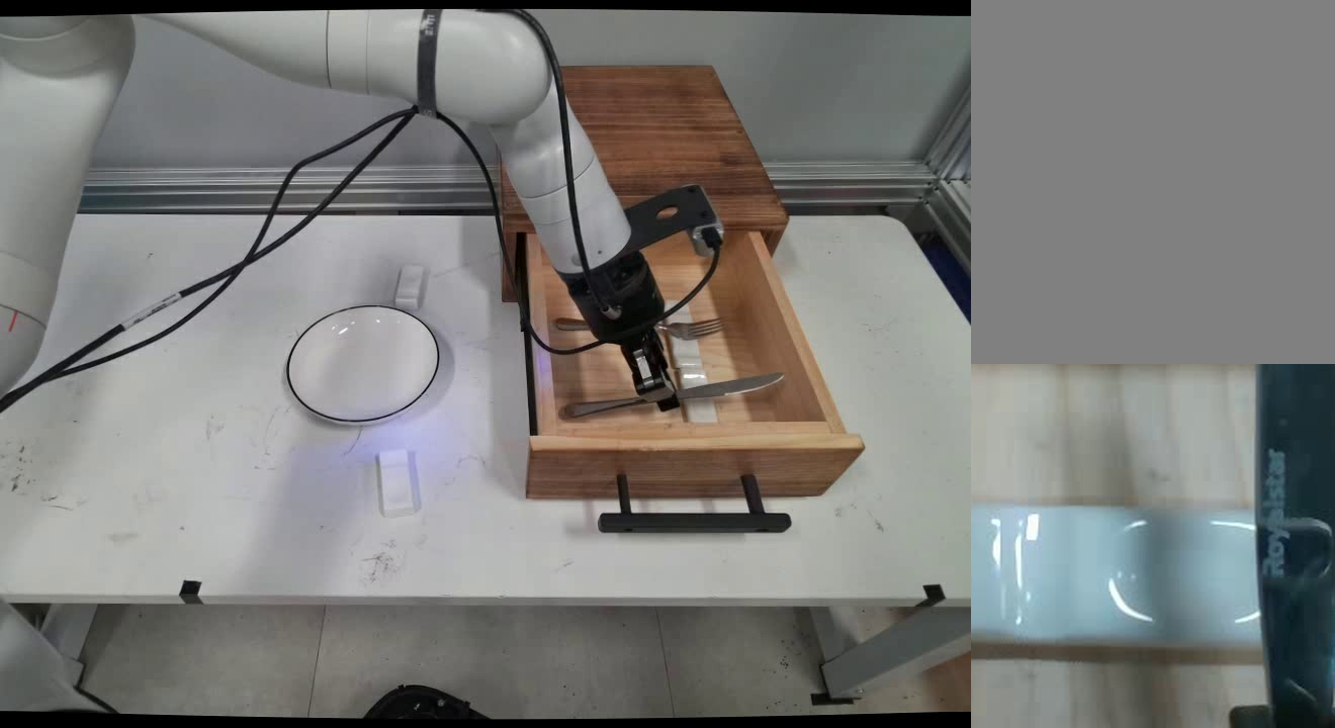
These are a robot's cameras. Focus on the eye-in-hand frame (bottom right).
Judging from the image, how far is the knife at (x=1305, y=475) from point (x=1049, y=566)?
Around 0.085 m.

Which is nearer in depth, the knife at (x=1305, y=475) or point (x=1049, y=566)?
It looks like the knife at (x=1305, y=475) is nearer.

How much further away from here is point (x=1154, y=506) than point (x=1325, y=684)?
0.087 m farther.

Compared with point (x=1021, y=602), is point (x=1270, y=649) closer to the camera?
yes

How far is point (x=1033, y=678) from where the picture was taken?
0.247 m or so.

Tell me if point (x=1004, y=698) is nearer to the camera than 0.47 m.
yes

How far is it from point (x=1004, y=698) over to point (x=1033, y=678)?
It comes to 0.008 m.

